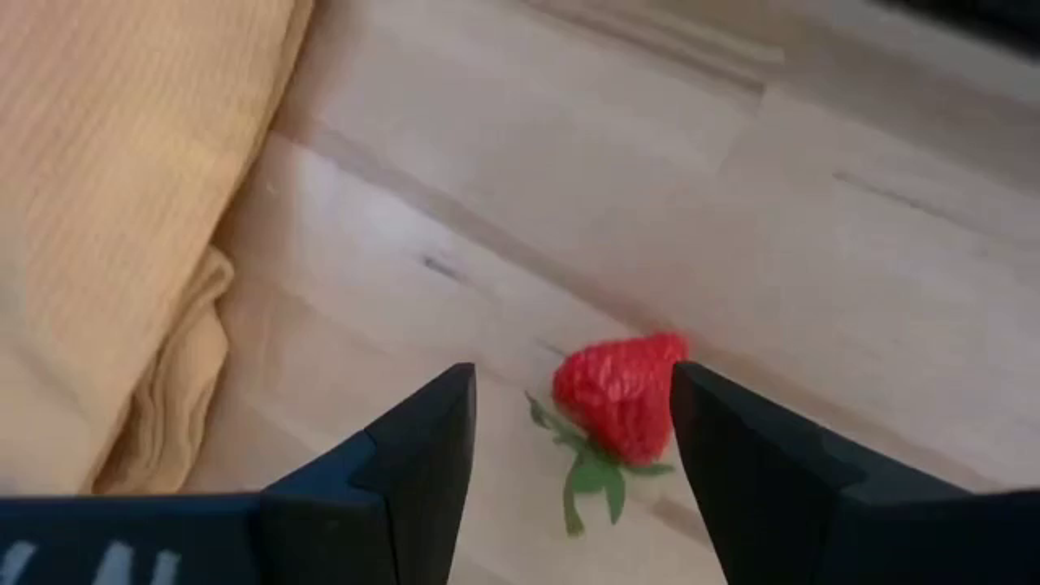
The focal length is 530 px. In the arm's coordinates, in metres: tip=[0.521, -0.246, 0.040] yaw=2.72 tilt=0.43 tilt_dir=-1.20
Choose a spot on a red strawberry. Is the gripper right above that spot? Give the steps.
Red strawberry: pixel (618, 395)
Where the gripper would land: (599, 365)
Offset right in the image ~ 0.005 m
Offset up in the image ~ -0.006 m
Image right, in the arm's axes = (cos(yaw), sin(yaw)) = (cos(2.72), sin(2.72)) = (-0.912, 0.409)
Image up, in the arm's axes = (-sin(yaw), cos(yaw)) = (-0.409, -0.912)
Move = offset right * image right + offset up * image up = 0.005 * (-0.912, 0.409) + (-0.006) * (-0.409, -0.912) = (-0.002, 0.008) m
Target = tip + move = (0.521, -0.246) + (-0.002, 0.008) = (0.519, -0.238) m
Length of the move = sqrt((-0.002)**2 + 0.008**2) = 0.008 m
Lined up (within 0.02 m)? 0.008 < 0.02, so yes
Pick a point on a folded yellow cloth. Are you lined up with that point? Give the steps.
Folded yellow cloth: pixel (112, 212)
Where the gripper would land: (599, 365)
Offset right in the image ~ -0.136 m
Offset up in the image ~ 0.039 m
Image right, in the arm's axes = (cos(yaw), sin(yaw)) = (cos(2.72), sin(2.72)) = (-0.912, 0.409)
Image up, in the arm's axes = (-sin(yaw), cos(yaw)) = (-0.409, -0.912)
Move = offset right * image right + offset up * image up = -0.136 * (-0.912, 0.409) + 0.039 * (-0.409, -0.912) = (0.108, -0.091) m
Target = tip + move = (0.521, -0.246) + (0.108, -0.091) = (0.629, -0.337) m
Length of the move = sqrt(0.108**2 + (-0.091)**2) = 0.141 m
Lined up (within 0.02 m)? 0.141 >= 0.02, so no
